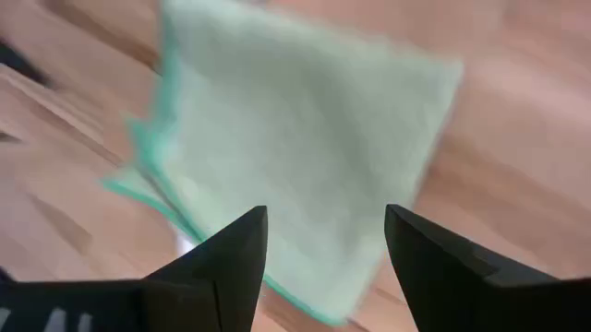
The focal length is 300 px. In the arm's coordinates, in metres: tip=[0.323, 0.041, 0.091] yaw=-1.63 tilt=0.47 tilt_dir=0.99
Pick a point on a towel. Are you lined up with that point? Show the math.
Towel: pixel (295, 158)
Where the gripper would land: (377, 178)
Error right in the image: about -0.057 m
Error up in the image: about 0.012 m
Image right, in the arm's axes = (cos(yaw), sin(yaw)) = (cos(-1.63), sin(-1.63)) = (-0.059, -0.998)
Image up, in the arm's axes = (-sin(yaw), cos(yaw)) = (0.998, -0.059)
Move = error right * image right + error up * image up = -0.057 * (-0.059, -0.998) + 0.012 * (0.998, -0.059) = (0.015, 0.056) m
New position = tip + move = (0.323, 0.041) + (0.015, 0.056) = (0.338, 0.097) m
Length of the move = sqrt(0.015^2 + 0.056^2) = 0.058 m
Lined up (within 0.02 m)? 0.058 >= 0.02, so no
